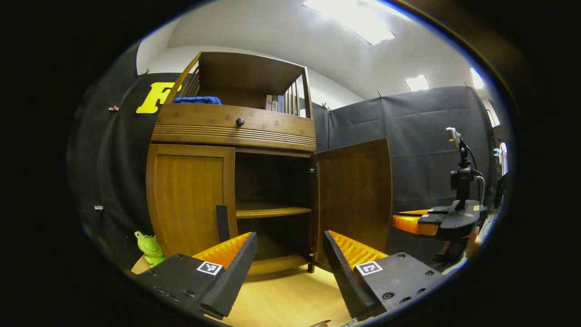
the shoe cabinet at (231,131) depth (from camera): 41.8 centimetres
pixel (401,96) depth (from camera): 90.3 centimetres
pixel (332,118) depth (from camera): 154.1 centimetres
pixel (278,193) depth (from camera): 91.0 centimetres
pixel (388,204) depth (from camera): 26.8 centimetres
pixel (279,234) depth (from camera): 83.5 centimetres
